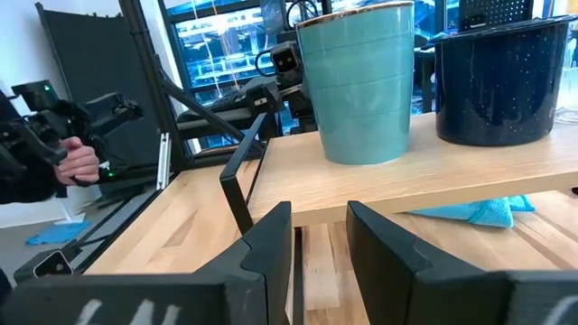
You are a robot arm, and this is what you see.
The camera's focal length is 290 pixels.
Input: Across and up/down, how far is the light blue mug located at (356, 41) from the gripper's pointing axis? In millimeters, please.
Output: The alignment correction needed for the light blue mug located at (356, 41) in gripper coordinates is 32 millimeters to the right and 63 millimeters up.
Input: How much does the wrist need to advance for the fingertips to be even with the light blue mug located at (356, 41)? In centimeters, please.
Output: Along the tool axis, the light blue mug located at (356, 41) sits beyond the tool tip by 12.5 centimeters.
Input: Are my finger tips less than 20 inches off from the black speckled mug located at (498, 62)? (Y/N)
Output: Y
